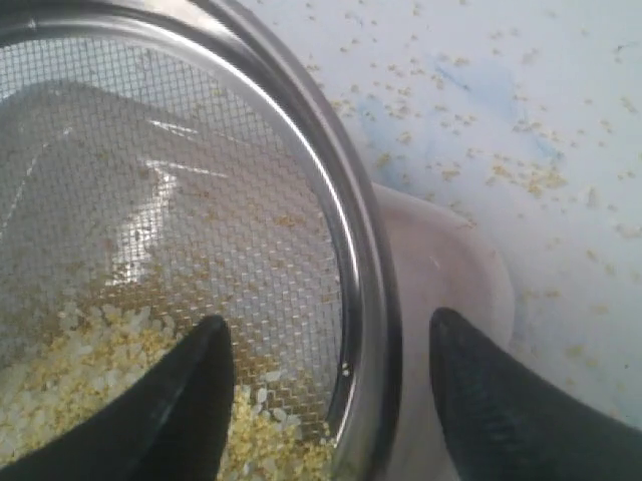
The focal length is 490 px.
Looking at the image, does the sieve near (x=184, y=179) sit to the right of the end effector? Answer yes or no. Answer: no
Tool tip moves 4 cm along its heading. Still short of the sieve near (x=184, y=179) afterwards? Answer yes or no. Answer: yes
